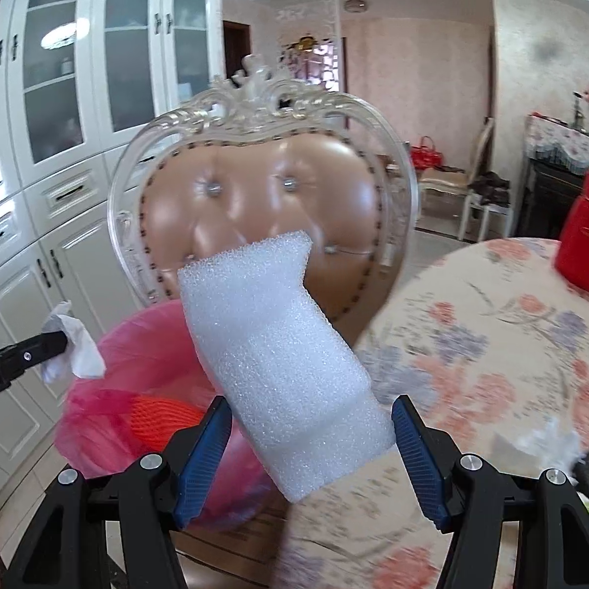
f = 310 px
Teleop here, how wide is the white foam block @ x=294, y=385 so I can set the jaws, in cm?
4.9

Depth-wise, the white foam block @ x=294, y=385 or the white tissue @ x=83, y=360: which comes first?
white foam block

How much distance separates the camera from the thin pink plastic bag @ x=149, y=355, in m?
0.367

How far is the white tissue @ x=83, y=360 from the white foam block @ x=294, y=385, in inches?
6.6

